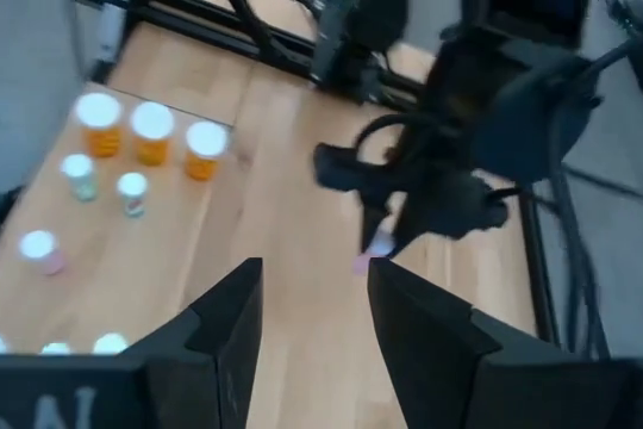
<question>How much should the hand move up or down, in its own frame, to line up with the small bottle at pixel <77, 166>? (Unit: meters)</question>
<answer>Shift 0.036m down.</answer>
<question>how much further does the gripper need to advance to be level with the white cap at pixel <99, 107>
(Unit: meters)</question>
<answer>The white cap at pixel <99, 107> is 0.329m ahead.</answer>
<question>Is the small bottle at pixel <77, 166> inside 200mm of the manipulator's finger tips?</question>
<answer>nope</answer>
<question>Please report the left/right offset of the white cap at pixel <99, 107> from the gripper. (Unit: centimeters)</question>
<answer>From here, 20.2cm to the left.</answer>
